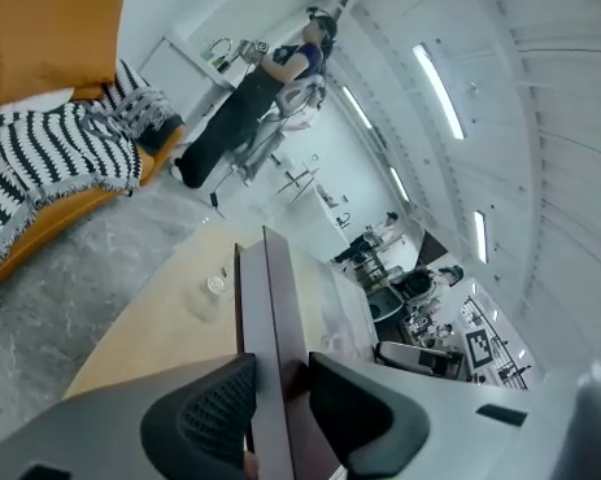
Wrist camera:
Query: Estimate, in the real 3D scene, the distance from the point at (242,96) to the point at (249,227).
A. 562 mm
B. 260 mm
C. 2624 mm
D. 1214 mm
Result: D
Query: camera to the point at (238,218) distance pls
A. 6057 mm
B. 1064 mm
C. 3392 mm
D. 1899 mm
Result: D
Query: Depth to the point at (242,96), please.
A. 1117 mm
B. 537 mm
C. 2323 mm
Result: A
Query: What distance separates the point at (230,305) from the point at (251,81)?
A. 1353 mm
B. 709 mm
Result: A
